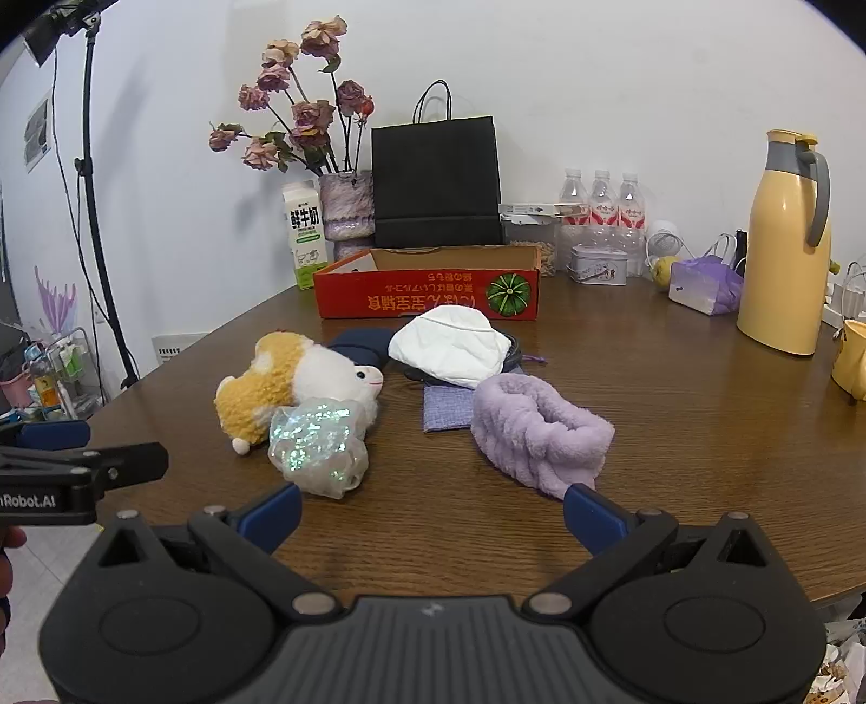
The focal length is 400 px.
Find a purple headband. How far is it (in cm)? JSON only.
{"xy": [535, 427], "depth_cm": 21.5}
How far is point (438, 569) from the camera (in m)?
0.20
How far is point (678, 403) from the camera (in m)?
0.32
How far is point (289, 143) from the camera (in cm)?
72.3
